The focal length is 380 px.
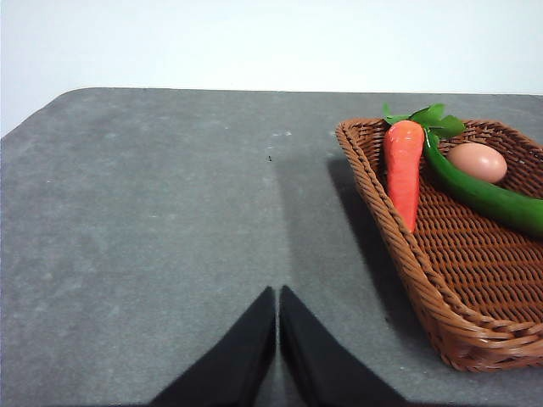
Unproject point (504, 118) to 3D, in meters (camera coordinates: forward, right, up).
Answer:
(0.627, 0.367, 0.139)

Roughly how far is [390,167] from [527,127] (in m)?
0.38

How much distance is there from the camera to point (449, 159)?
40.7 centimetres

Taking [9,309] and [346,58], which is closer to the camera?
[9,309]

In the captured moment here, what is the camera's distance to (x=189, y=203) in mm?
384

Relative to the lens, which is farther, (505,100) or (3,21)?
(505,100)

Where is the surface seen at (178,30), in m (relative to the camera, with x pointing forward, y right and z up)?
(0.643, -0.165, 0.289)

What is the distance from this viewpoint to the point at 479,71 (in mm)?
725

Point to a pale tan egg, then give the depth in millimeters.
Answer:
(478,160), 388 millimeters

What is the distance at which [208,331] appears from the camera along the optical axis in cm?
25.4

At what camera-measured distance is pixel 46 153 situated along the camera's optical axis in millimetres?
467

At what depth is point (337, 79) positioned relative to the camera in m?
0.71

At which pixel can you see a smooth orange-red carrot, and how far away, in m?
(404, 169), 0.352 m

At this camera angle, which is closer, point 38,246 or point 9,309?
point 9,309

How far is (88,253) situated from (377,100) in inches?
21.51

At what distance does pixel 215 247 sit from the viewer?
328 mm

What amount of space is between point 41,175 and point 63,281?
0.614ft

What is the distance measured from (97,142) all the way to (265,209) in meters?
0.26

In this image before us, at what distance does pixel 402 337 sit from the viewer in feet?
0.84
